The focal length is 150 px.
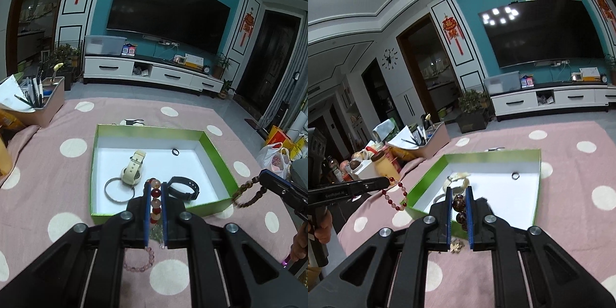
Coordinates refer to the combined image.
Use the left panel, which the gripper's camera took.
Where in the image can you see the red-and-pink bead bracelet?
(155, 203)

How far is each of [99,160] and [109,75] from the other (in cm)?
163.9

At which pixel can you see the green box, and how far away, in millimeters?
[216, 156], 340 millimeters

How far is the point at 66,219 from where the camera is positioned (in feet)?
0.722

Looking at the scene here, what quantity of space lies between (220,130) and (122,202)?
48.9cm

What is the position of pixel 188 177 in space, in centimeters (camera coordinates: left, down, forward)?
(-8.4, 5.6, 36.1)

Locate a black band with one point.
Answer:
(183, 188)

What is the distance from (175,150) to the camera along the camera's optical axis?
16.35 inches

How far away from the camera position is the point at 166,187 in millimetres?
113

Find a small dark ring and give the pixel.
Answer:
(175, 151)

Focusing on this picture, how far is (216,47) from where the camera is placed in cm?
178.0

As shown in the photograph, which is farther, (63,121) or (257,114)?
(257,114)

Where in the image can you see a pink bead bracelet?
[139,263]

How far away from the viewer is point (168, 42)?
168.8 centimetres

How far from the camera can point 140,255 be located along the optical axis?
0.212m

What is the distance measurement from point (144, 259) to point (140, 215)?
0.188 metres

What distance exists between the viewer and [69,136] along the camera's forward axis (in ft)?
1.191

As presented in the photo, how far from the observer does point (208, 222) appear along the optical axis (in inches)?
11.10

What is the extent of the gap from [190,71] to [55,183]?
206.4 cm

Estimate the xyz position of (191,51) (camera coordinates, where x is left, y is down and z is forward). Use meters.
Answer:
(-0.571, -1.534, 1.840)

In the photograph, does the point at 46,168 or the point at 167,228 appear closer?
the point at 167,228

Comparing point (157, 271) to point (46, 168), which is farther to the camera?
point (46, 168)

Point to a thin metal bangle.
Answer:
(119, 193)
